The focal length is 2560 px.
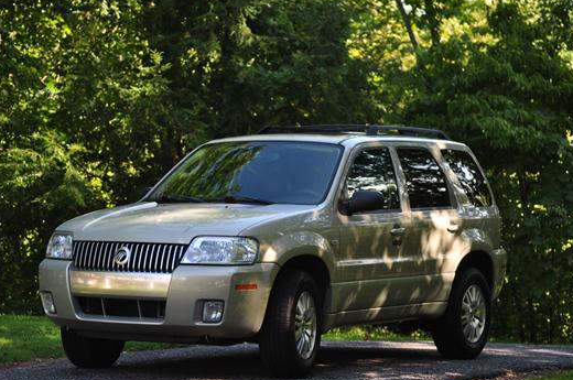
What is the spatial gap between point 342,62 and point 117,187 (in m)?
6.16

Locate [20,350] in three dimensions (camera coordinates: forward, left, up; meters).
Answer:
(23.32, 2.42, -1.46)

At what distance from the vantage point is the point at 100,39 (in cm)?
5751

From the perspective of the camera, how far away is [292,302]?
19.1 metres

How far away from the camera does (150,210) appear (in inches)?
798

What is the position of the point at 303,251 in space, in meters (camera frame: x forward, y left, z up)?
(19.34, -0.13, -0.47)

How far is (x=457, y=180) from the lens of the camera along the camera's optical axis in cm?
2411

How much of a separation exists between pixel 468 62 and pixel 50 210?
10.5m

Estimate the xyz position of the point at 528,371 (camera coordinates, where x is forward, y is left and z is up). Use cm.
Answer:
(2242, -211, -159)

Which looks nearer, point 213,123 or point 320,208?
point 320,208

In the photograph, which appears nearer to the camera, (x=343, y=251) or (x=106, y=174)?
(x=343, y=251)

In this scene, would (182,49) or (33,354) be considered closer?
(33,354)

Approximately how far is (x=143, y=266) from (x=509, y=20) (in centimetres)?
3000

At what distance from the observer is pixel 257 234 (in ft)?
61.0

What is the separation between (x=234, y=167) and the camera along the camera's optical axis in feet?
70.1

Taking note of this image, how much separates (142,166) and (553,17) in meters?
12.7

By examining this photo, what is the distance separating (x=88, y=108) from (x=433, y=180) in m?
29.0

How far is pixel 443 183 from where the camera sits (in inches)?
930

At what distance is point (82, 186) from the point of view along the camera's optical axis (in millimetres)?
50666

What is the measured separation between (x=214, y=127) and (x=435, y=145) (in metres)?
31.1

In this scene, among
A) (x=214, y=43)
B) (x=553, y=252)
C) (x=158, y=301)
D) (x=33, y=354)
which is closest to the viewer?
(x=158, y=301)

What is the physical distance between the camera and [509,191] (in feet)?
155

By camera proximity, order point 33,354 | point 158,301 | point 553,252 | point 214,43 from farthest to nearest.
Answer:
1. point 214,43
2. point 553,252
3. point 33,354
4. point 158,301
